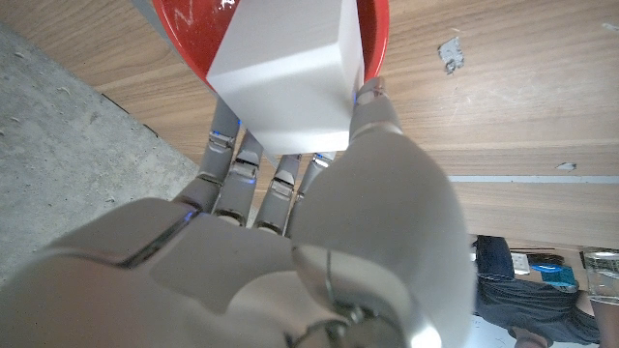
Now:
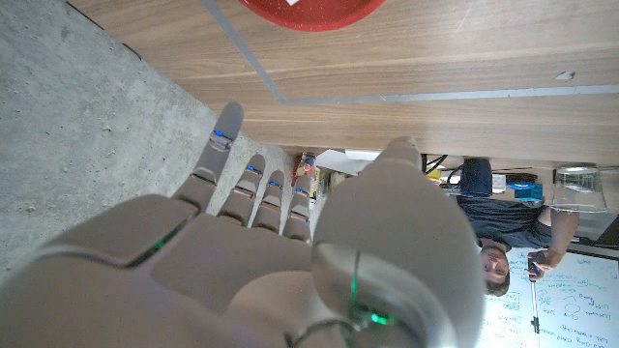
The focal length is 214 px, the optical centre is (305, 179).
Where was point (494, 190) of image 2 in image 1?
[517, 272]
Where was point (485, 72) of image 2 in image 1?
[482, 159]
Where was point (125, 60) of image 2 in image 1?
[143, 138]
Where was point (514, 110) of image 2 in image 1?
[520, 194]
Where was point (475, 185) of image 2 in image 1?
[494, 264]
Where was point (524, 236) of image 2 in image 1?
[566, 327]
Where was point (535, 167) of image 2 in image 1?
[558, 248]
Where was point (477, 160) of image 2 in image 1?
[491, 238]
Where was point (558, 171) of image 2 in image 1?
[586, 255]
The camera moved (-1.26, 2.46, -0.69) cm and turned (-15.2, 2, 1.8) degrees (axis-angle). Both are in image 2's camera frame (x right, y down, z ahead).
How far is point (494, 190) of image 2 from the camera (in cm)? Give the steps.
In image 1: (517, 272)
Lens distortion: small, but non-square pixels can throw off triangulation
Depth by eye: about 78.2 cm
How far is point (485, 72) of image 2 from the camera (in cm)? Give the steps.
In image 1: (482, 159)
Lens distortion: small, but non-square pixels can throw off triangulation
Depth by eye: about 28.7 cm
